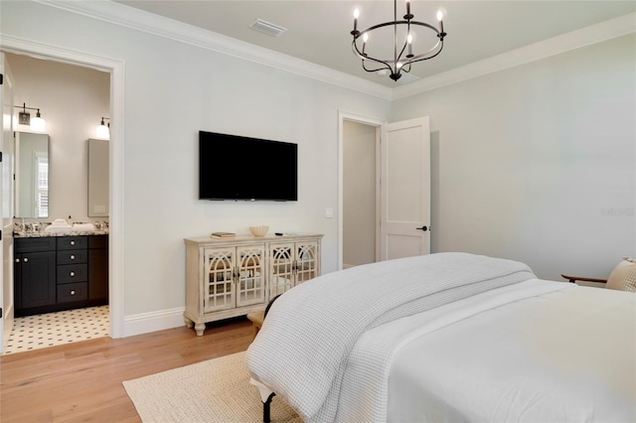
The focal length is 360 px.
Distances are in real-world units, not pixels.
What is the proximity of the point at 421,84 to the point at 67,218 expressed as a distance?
4.69 meters

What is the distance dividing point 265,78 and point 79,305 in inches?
125

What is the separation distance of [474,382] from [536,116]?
3525mm

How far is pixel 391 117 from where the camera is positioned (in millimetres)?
5148

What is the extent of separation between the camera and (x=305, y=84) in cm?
424

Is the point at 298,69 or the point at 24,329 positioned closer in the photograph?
the point at 24,329

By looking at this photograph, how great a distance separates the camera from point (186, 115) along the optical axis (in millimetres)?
3373

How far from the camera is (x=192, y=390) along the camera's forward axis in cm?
215

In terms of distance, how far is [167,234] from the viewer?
10.8 ft

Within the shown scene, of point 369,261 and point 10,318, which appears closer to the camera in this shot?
point 10,318

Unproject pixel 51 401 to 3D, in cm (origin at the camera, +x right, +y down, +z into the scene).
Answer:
(-154, 110, 207)

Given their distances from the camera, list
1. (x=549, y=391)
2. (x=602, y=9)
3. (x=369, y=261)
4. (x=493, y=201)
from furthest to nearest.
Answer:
1. (x=369, y=261)
2. (x=493, y=201)
3. (x=602, y=9)
4. (x=549, y=391)

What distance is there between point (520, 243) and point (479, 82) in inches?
74.2

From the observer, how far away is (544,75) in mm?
3631

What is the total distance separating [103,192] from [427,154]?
4002mm

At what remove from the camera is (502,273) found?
2080mm

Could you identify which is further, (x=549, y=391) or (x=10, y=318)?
(x=10, y=318)

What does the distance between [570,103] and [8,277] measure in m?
5.28

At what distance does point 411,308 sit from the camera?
155 cm

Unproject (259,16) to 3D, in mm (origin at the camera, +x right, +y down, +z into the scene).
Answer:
(-511, -1716, 3158)

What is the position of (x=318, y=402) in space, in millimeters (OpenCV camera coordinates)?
(2, 677, 1271)

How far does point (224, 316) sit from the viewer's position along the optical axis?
323cm

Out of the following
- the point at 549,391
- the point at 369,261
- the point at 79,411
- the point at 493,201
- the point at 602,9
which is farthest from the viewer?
the point at 369,261
